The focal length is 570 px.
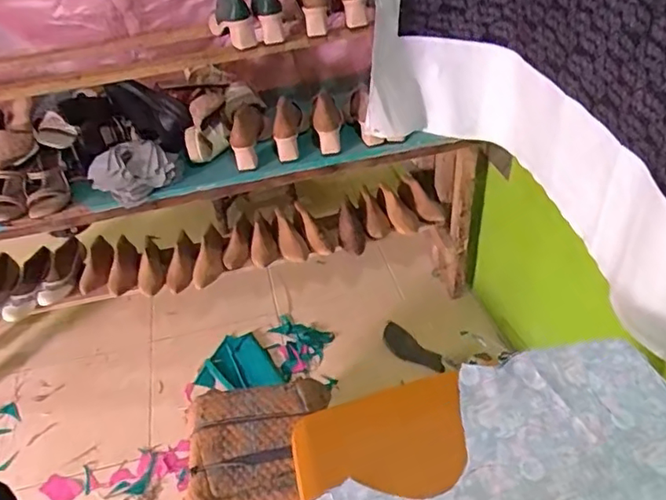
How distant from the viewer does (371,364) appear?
1.680m

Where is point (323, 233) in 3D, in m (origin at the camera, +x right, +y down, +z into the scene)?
(-0.028, -0.050, 1.763)

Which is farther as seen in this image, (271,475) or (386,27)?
(386,27)

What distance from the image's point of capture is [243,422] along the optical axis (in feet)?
4.078

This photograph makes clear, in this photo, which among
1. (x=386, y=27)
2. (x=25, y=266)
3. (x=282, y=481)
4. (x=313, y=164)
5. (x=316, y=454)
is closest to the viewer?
(x=316, y=454)

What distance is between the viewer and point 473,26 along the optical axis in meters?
1.299

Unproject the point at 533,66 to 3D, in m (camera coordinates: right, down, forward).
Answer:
(0.423, -0.387, 1.193)

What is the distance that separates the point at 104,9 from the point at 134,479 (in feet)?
3.891

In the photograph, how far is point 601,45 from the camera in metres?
0.937

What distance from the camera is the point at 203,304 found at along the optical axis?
1.984 m

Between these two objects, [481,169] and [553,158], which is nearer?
[553,158]

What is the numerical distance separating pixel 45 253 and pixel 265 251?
0.674 metres

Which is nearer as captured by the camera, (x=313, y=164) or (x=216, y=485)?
(x=216, y=485)

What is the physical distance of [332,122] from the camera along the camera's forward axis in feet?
4.508

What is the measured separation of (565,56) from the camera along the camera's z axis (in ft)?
3.466

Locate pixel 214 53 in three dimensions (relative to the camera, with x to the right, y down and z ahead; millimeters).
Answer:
(-289, -476, 1375)

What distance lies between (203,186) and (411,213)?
689 millimetres

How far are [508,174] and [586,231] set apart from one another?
0.464 m

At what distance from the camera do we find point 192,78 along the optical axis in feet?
4.899

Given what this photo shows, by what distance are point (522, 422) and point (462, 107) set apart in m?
0.955

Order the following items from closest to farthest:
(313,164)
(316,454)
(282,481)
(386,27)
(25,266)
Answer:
1. (316,454)
2. (282,481)
3. (386,27)
4. (313,164)
5. (25,266)

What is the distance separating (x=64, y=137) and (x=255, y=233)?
571 millimetres

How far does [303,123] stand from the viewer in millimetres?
1400
